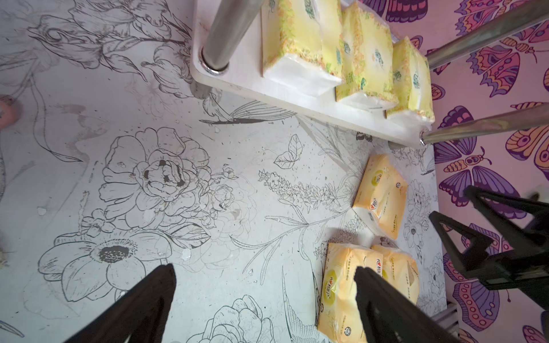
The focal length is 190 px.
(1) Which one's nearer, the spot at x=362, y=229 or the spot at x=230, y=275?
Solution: spot at x=230, y=275
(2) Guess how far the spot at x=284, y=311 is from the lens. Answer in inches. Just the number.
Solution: 10.7
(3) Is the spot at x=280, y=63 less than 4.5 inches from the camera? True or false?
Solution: false
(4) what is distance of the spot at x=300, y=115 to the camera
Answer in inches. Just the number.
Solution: 12.8
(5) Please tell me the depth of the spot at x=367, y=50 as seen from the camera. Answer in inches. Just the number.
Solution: 10.5
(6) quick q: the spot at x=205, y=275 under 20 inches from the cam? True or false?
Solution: true
